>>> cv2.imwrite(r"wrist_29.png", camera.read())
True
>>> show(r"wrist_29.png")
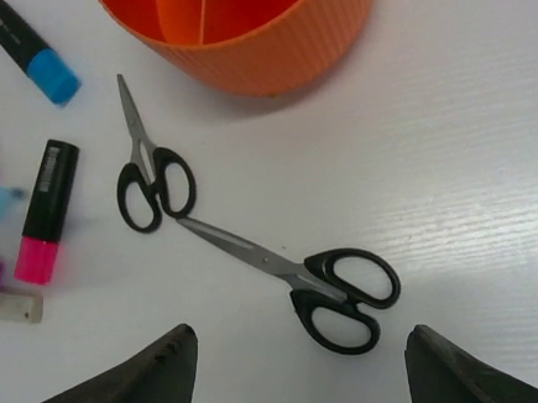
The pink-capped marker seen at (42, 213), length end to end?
103 millimeters
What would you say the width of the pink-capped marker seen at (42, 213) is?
25 millimeters
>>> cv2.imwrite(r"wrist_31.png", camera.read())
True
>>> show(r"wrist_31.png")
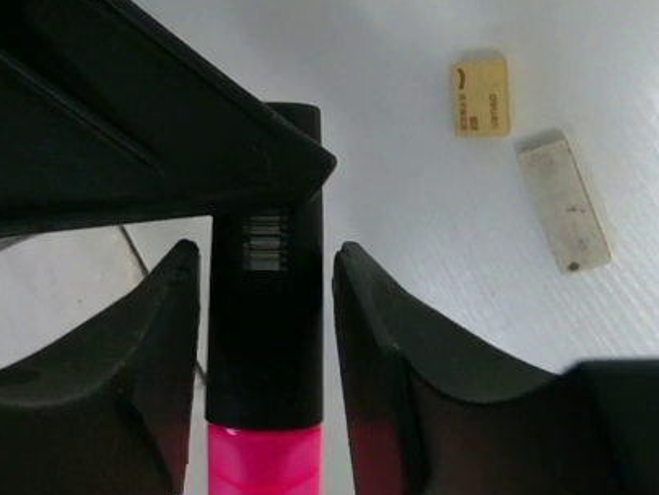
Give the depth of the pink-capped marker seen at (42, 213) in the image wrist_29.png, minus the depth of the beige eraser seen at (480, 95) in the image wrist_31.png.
73 millimeters
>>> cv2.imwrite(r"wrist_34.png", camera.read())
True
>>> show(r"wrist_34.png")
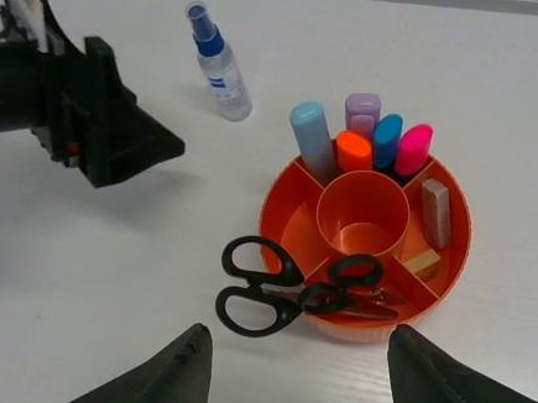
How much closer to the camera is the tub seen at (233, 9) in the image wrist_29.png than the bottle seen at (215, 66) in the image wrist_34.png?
158 millimeters
